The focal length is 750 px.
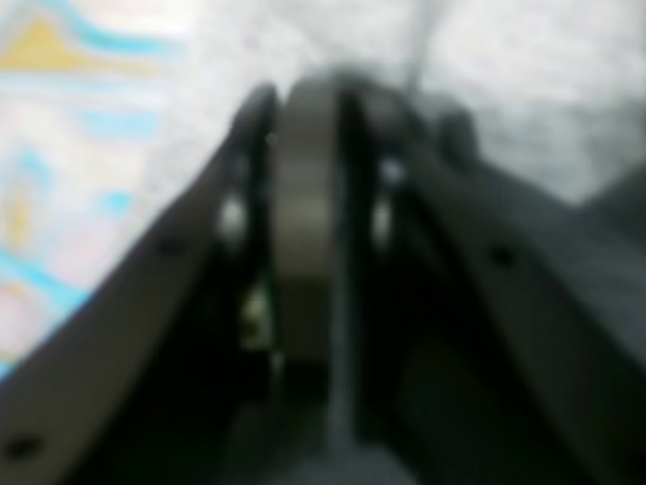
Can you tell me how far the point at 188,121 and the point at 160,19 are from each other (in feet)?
0.057

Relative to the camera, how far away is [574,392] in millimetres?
65

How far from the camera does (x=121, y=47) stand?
126mm

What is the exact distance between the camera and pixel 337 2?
11.4cm

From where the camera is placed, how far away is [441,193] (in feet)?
0.294

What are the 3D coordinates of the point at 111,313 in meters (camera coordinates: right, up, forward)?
(-0.021, -0.007, 0.076)

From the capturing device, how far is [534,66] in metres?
0.109

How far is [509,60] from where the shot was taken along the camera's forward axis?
11.0 cm

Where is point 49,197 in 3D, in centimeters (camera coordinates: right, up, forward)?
(-4.9, 0.8, 13.6)

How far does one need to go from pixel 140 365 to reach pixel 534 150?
7.0cm

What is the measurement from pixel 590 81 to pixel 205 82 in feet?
0.199

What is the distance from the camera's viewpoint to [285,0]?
0.382 feet

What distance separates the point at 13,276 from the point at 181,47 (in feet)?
0.180

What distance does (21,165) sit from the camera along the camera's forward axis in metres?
0.136

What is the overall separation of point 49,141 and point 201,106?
0.030 m

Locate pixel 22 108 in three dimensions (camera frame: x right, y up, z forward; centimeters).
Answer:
(-5.4, 2.4, 13.3)

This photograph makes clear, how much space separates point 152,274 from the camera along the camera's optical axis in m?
0.081
